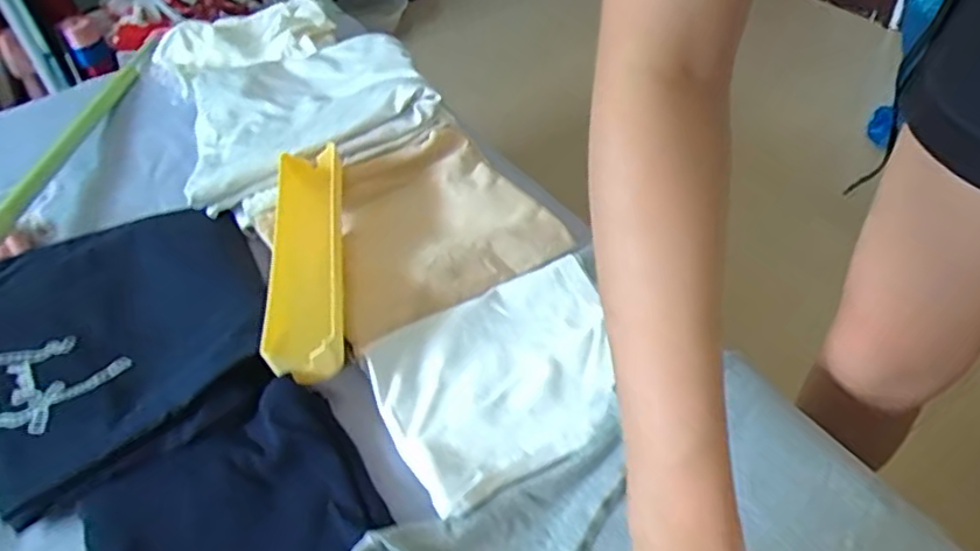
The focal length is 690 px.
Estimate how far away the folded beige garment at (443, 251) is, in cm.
65.9
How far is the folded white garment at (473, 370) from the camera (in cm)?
54.6
